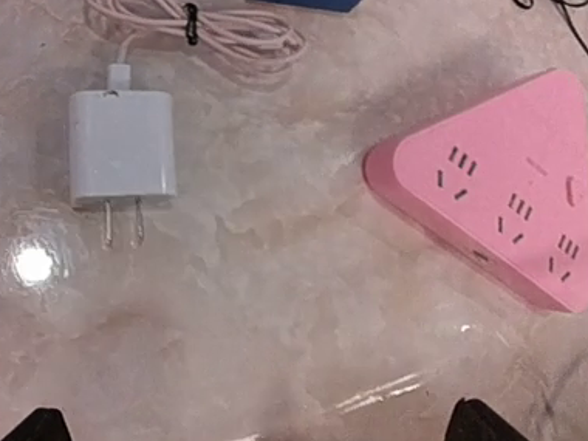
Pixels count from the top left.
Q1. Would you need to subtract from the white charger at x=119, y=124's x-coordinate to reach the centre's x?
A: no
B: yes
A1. A

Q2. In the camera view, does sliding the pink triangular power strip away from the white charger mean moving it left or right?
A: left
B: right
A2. B

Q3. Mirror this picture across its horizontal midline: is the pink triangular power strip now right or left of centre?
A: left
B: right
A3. B

